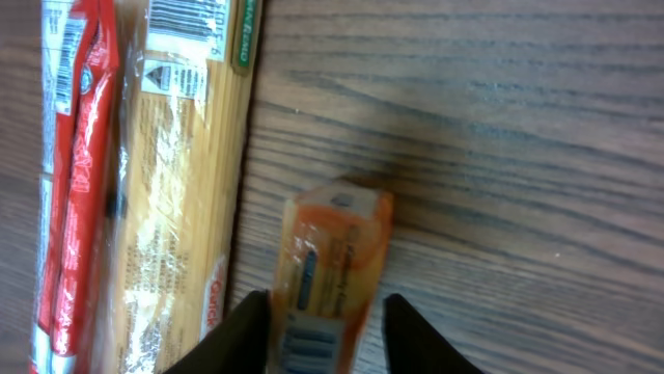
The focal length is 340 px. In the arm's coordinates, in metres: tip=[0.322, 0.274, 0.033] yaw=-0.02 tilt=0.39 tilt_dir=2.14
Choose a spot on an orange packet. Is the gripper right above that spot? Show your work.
Orange packet: at (337, 216)
Going straight down, the gripper lands at: (328, 309)
Offset right in the image ≈ 0.005 m
Offset up in the image ≈ 0.029 m
Image right, in the arm's axes = (cos(yaw), sin(yaw)) = (cos(-0.02), sin(-0.02)) = (1.000, -0.020)
Image up, in the arm's axes = (-sin(yaw), cos(yaw)) = (0.020, 1.000)
Move = offset right * image right + offset up * image up = 0.005 * (1.000, -0.020) + 0.029 * (0.020, 1.000) = (0.006, 0.029) m
New position = tip + move = (0.322, 0.274) + (0.006, 0.029) = (0.328, 0.303) m
Distance to move = sqrt(0.006^2 + 0.029^2) = 0.030 m
Lined up (within 0.02 m)? 0.030 >= 0.02, so no
